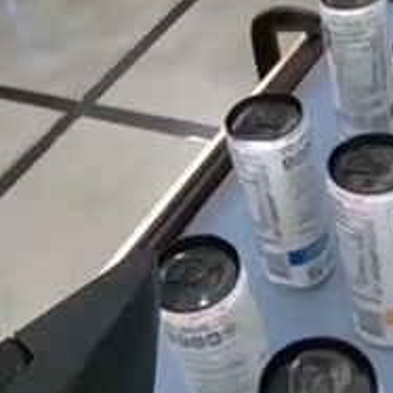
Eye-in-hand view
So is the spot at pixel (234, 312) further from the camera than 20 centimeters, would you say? Yes.
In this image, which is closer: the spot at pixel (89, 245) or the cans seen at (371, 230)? Looks like the cans seen at (371, 230).
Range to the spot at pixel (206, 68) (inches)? It's about 90.1 inches away.
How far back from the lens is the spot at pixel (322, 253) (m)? About 0.552 meters.
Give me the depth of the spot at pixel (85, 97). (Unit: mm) Roughly 2363 millimeters from the viewpoint.
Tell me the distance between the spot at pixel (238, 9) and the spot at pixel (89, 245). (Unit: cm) It's about 116.4 centimeters.
